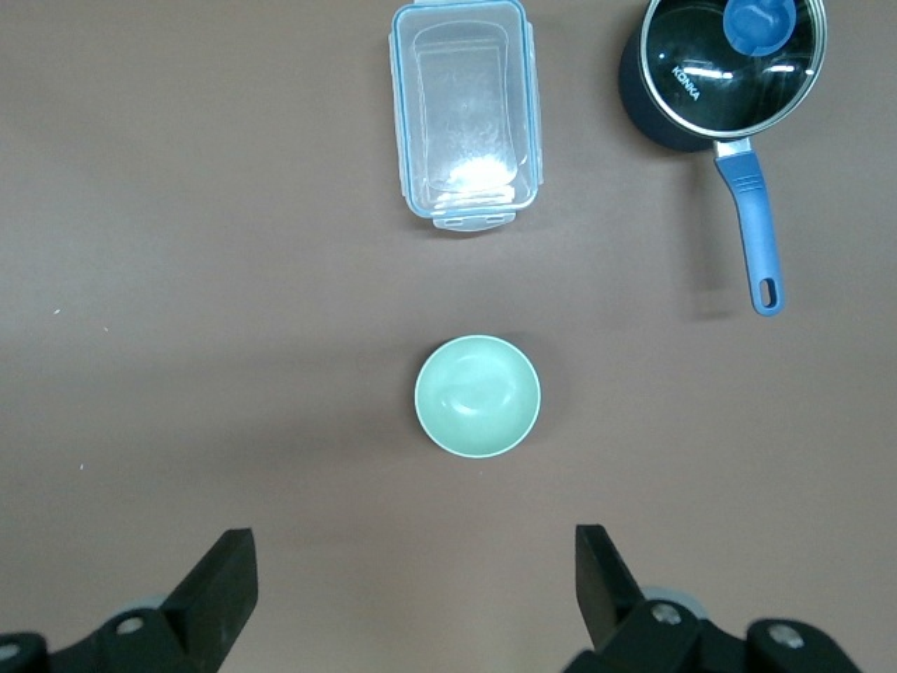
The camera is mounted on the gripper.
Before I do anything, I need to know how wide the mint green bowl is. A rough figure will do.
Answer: Best guess: 14 cm.
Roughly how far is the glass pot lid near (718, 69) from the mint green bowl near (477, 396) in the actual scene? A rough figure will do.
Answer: Around 41 cm.
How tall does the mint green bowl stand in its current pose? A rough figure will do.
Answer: It's 3 cm tall.
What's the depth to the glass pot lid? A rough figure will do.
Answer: Roughly 52 cm.
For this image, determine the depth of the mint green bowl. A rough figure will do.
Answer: The camera is 63 cm from the mint green bowl.
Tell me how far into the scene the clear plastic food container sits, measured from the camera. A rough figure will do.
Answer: 56 cm.
